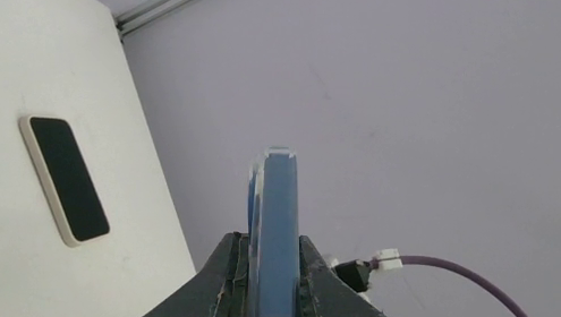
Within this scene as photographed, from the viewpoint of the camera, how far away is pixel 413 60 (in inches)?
28.15

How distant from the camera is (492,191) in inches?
26.29

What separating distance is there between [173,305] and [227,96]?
71.4 centimetres

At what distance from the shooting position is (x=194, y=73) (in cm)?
80.8

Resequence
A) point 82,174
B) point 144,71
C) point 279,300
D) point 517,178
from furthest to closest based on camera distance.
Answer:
point 144,71
point 517,178
point 82,174
point 279,300

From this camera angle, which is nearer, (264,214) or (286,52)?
(264,214)

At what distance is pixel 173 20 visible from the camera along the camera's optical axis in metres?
0.828

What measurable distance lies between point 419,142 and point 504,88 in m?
0.133

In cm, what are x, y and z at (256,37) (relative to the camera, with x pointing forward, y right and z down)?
(78.5, -3.7, -18.9)

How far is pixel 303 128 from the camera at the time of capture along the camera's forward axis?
750 mm

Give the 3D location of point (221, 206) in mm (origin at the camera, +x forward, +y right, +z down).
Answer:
(774, -93, 76)

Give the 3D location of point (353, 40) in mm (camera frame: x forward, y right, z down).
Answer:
(742, 108, -175)

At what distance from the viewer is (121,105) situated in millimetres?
723

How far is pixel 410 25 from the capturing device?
721 millimetres

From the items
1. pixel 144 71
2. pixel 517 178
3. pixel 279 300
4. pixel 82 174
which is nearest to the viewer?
pixel 279 300

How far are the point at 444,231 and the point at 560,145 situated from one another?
7.38 inches

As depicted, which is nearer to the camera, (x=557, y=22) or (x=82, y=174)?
(x=82, y=174)

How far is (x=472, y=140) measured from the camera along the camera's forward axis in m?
0.682

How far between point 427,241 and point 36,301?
0.495 metres

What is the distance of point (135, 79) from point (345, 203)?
0.410 m

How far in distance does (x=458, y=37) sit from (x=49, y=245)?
0.585 meters

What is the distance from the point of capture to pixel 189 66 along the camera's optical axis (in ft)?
2.663
